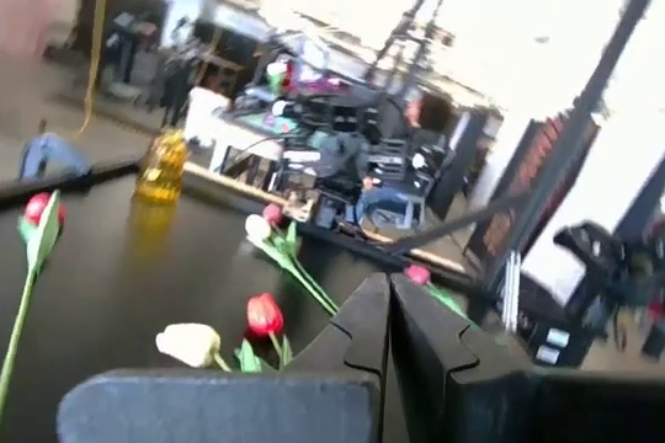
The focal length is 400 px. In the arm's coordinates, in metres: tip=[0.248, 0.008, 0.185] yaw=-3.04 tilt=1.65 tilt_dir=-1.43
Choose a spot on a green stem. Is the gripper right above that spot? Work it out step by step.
Green stem: at (3, 383)
Spot straight below the gripper: below the picture
Offset right in the picture ~ -0.176 m
Offset up in the picture ~ 0.120 m
Picture right, in the arm's axes = (cos(yaw), sin(yaw)) = (cos(-3.04), sin(-3.04)) = (-0.995, -0.101)
Picture up, in the arm's axes = (-sin(yaw), cos(yaw)) = (0.101, -0.995)
Move = offset right * picture right + offset up * picture up = -0.176 * (-0.995, -0.101) + 0.120 * (0.101, -0.995) = (0.187, -0.102) m
Goal = tip + move = (0.248, 0.008) + (0.187, -0.102) = (0.435, -0.094) m
Length of the move = sqrt(0.187**2 + (-0.102)**2) = 0.213 m
Lined up (within 0.02 m)? 0.213 >= 0.02, so no
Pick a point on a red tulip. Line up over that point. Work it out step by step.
Red tulip: at (262, 313)
Spot straight below the gripper: below the picture
Offset right in the picture ~ -0.041 m
Offset up in the picture ~ 0.269 m
Picture right, in the arm's axes = (cos(yaw), sin(yaw)) = (cos(-3.04), sin(-3.04)) = (-0.995, -0.101)
Picture up, in the arm's axes = (-sin(yaw), cos(yaw)) = (0.101, -0.995)
Move = offset right * picture right + offset up * picture up = -0.041 * (-0.995, -0.101) + 0.269 * (0.101, -0.995) = (0.068, -0.264) m
Goal = tip + move = (0.248, 0.008) + (0.068, -0.264) = (0.316, -0.256) m
Length of the move = sqrt(0.068**2 + (-0.264)**2) = 0.273 m
Lined up before the move (within 0.02 m)? 0.273 >= 0.02, so no
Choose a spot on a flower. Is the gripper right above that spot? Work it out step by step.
Flower: at (189, 340)
Spot straight below the gripper: below the picture
Offset right in the picture ~ -0.087 m
Offset up in the picture ~ 0.197 m
Picture right, in the arm's axes = (cos(yaw), sin(yaw)) = (cos(-3.04), sin(-3.04)) = (-0.995, -0.101)
Picture up, in the arm's axes = (-sin(yaw), cos(yaw)) = (0.101, -0.995)
Move = offset right * picture right + offset up * picture up = -0.087 * (-0.995, -0.101) + 0.197 * (0.101, -0.995) = (0.106, -0.187) m
Goal = tip + move = (0.248, 0.008) + (0.106, -0.187) = (0.354, -0.179) m
Length of the move = sqrt(0.106**2 + (-0.187)**2) = 0.215 m
Lined up (within 0.02 m)? 0.215 >= 0.02, so no
